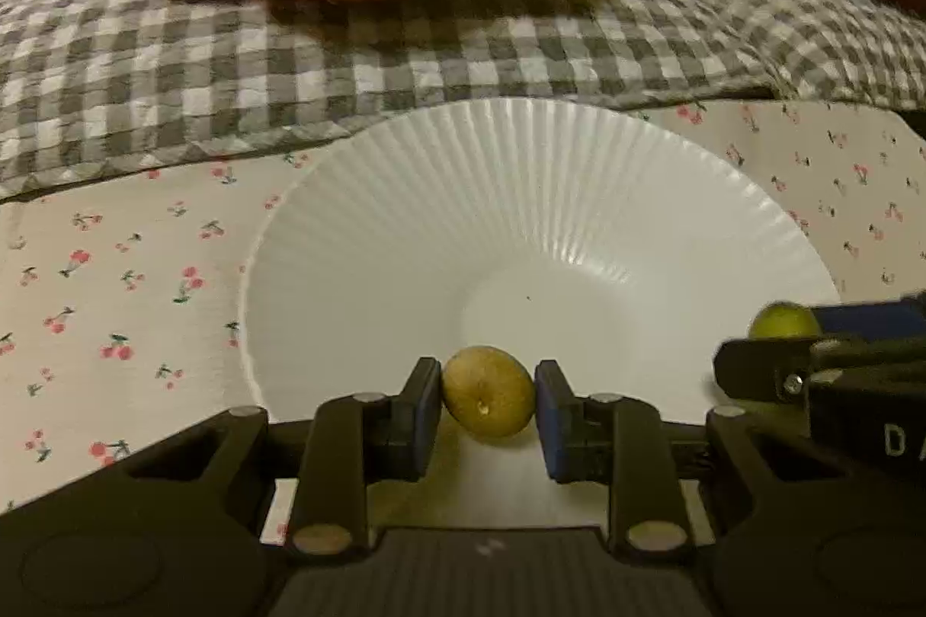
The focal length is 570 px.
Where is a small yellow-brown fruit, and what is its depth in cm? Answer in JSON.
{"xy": [489, 391], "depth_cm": 14.4}
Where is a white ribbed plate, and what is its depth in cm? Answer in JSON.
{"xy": [543, 184], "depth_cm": 25.5}
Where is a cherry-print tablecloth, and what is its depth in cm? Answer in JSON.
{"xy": [78, 276], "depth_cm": 22.0}
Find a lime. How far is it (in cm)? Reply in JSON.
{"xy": [783, 321], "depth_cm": 15.9}
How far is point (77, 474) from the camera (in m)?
0.154
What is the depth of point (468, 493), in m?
0.150
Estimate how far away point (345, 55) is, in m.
0.295
